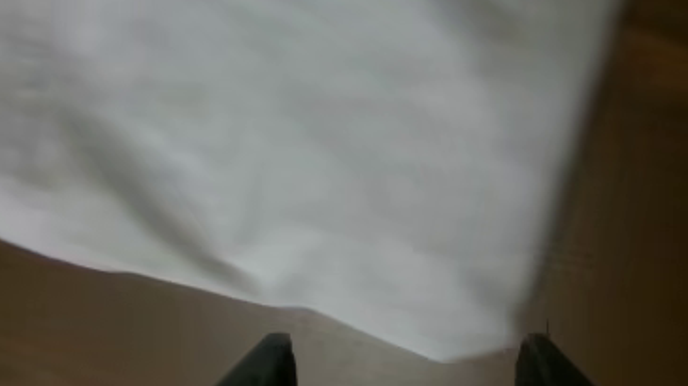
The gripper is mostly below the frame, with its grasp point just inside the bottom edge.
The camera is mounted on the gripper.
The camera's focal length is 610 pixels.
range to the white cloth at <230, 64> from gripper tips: 4.9 in
